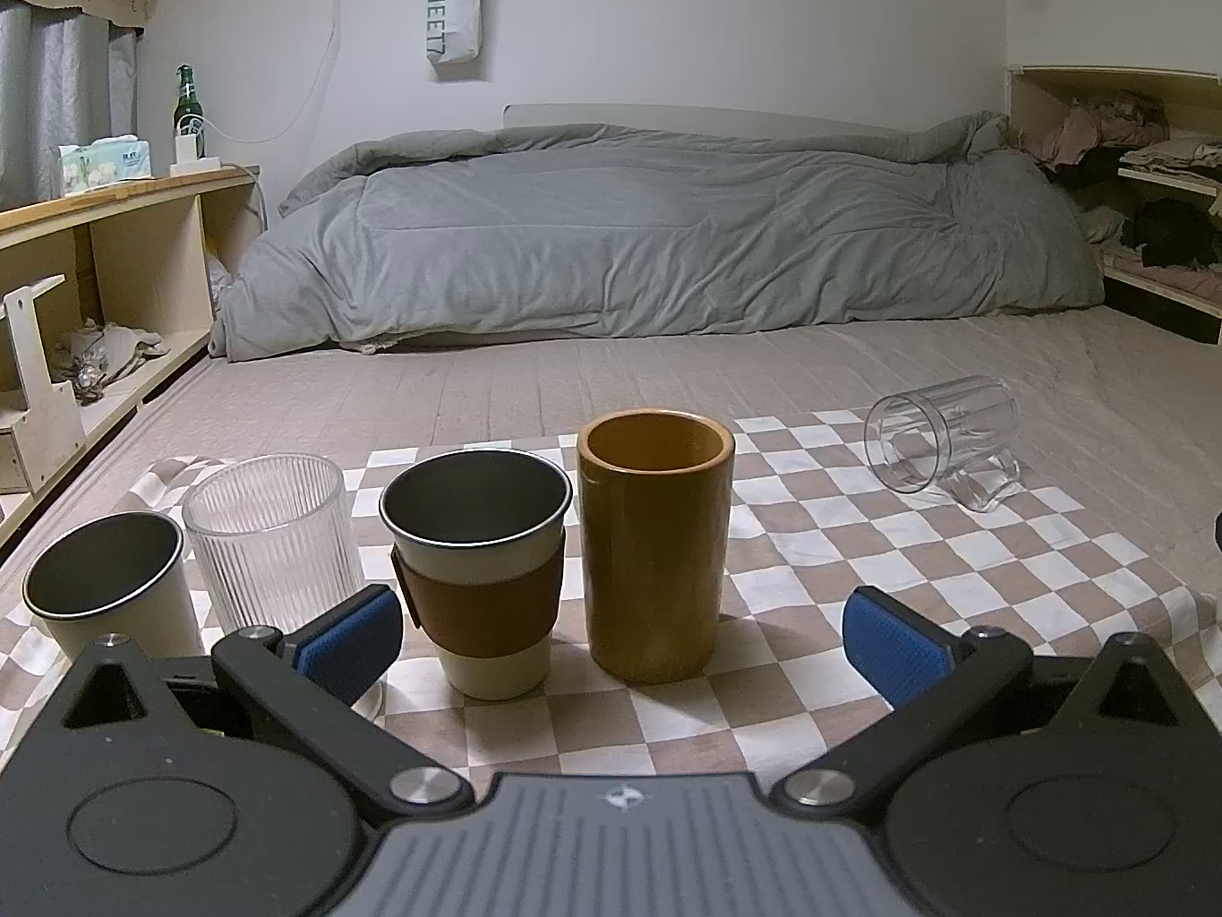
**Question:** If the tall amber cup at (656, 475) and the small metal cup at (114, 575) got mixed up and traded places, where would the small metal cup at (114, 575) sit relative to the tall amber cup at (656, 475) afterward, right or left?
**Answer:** Right

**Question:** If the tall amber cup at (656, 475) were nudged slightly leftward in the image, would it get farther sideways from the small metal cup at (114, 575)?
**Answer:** No

